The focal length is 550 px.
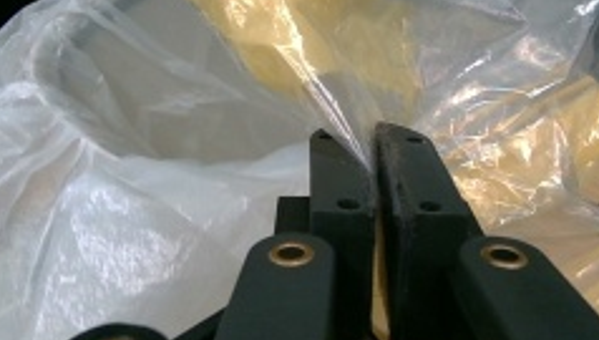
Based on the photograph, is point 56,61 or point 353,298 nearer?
point 353,298

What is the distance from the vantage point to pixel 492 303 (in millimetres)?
63

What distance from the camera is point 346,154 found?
0.327ft

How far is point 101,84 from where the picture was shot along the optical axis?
249 millimetres

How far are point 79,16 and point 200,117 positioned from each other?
7.7cm

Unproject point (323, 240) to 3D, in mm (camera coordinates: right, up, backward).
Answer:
(4, -10, -81)

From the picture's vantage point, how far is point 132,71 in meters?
0.271

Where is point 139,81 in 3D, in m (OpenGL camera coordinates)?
(-0.080, 0.044, -0.275)

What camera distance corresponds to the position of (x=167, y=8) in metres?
0.287

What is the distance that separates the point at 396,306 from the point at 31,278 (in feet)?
0.401

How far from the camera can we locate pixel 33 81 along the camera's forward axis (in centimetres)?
21.1

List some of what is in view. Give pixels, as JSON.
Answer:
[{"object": "clear bag", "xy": [393, 11]}]

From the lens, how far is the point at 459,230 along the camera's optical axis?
78 mm

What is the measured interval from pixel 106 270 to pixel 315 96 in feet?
0.229

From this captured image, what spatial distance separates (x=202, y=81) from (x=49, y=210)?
0.138 meters

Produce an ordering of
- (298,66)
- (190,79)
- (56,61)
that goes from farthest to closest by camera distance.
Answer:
(190,79) → (56,61) → (298,66)

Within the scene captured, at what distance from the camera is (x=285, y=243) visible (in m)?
0.076

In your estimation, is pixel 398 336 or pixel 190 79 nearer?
pixel 398 336
